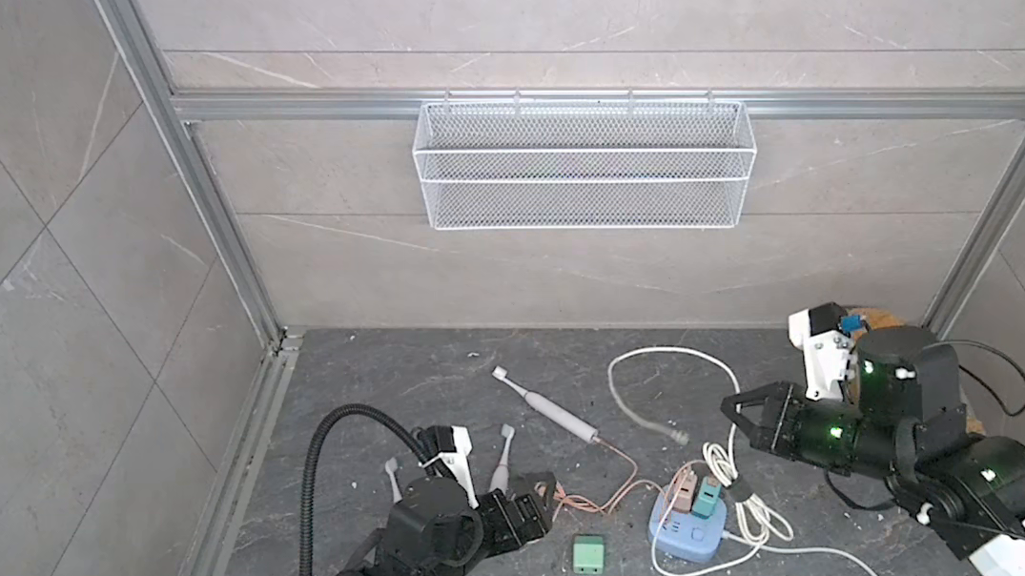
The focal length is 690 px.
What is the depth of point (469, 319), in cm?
126.3
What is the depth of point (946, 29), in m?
0.872
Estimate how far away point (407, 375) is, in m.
1.170
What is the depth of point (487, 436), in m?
1.084
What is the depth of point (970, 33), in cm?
88.0
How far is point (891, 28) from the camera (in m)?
0.875
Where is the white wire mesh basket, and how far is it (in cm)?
(628, 174), 90.0 cm
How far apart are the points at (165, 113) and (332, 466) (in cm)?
53.1
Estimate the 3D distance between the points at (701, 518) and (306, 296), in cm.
77.1
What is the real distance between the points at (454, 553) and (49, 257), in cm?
55.3
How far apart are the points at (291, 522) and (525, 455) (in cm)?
35.0
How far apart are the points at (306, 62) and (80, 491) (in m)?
0.593
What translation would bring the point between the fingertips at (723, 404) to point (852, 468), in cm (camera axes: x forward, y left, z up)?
-12.5, -8.2, -5.1
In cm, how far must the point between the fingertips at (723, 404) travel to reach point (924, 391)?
23.0
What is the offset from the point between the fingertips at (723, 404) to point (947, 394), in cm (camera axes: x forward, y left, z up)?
-19.5, -12.3, 1.2
